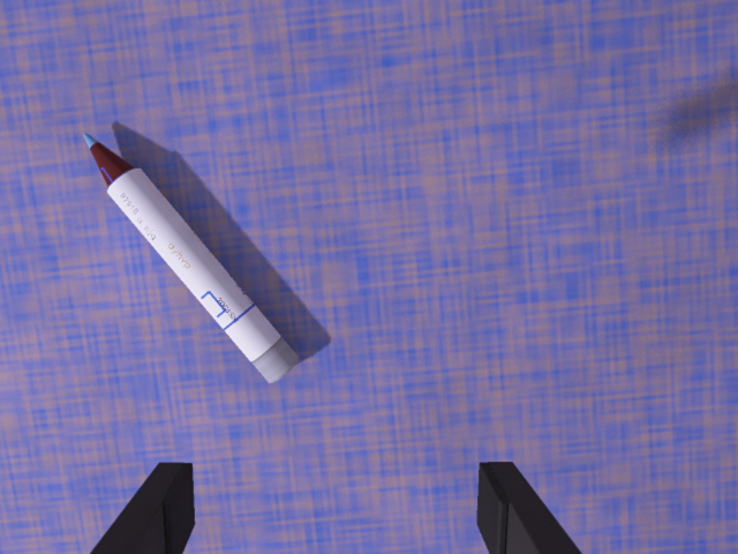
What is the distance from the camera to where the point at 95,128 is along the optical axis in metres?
0.243

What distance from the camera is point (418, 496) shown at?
0.884 feet

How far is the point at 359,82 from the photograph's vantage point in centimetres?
24.4

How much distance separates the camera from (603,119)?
249 mm

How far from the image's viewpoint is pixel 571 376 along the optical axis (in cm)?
26.4

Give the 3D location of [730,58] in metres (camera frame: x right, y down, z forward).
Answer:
(0.159, -0.096, 0.248)

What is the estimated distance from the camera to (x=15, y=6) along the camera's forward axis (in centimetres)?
23.5

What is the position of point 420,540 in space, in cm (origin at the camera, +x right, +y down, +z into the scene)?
(2.5, 13.2, 27.2)

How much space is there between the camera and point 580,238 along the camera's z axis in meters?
0.256

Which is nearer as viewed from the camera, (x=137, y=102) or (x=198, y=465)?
(x=137, y=102)

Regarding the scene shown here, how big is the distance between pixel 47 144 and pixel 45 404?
126 mm

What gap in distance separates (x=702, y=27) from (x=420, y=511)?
258 millimetres

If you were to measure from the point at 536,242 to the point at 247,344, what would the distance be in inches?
5.55

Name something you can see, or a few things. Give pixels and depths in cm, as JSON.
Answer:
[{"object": "marker", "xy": [194, 263], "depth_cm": 23.4}]

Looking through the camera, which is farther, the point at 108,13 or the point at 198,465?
the point at 198,465

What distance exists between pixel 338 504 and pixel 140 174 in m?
0.184

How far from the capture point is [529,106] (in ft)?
0.812
